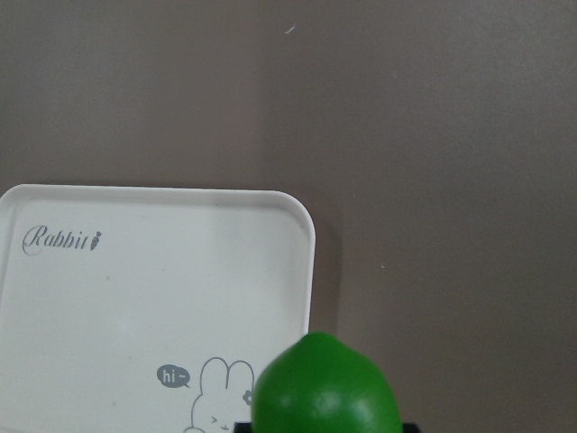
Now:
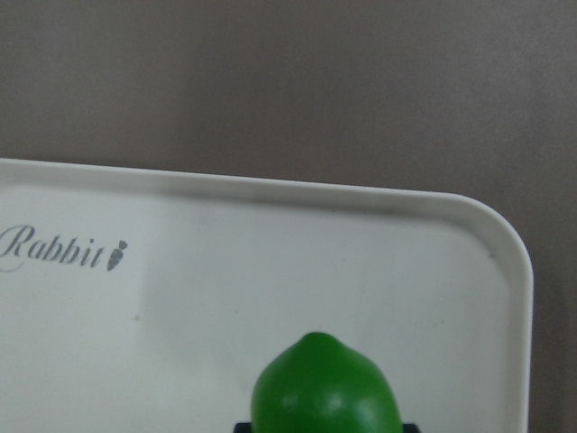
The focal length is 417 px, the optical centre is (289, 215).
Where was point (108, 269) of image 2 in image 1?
[91, 249]
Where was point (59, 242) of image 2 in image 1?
[62, 234]
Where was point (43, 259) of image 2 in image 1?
[53, 246]
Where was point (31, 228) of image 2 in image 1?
[45, 227]
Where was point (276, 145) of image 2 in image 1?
[186, 166]
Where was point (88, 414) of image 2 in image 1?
[83, 337]
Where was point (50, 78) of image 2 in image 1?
[51, 128]
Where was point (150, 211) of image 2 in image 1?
[114, 212]
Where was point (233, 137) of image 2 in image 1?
[162, 162]
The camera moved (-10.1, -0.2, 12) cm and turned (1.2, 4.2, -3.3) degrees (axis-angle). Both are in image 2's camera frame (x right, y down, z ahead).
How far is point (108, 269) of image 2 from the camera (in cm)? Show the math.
Match in image 1: (91, 249)
Lens distortion: small
Without the rotation = (91, 249) rotated by (-1.2, -4.2, 3.3) degrees = (50, 246)
Disparity in x = 50 − 108 = -58 px
Pixels from centre = 50 − 289 = -239 px
Depth = (focal length × move right − pixels from centre × move ahead) ÷ disparity = (417 × (-10.1) − (-239) × 12) ÷ (-58) = (-4211.7 − (-2868)) ÷ (-58) = -1343.7 ÷ (-58) = 23.2 cm
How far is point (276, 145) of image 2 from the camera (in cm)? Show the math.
Match in image 1: (186, 166)
Lens distortion: small
Without the rotation = (186, 166) rotated by (-1.2, -4.2, 3.3) degrees = (156, 167)
Disparity in x = 156 − 276 = -120 px
Pixels from centre = 156 − 289 = -133 px
Depth = (focal length × move right − pixels from centre × move ahead) ÷ disparity = (417 × (-10.1) − (-133) × 12) ÷ (-120) = (-4211.7 − (-1596)) ÷ (-120) = -2615.7 ÷ (-120) = 21.8 cm
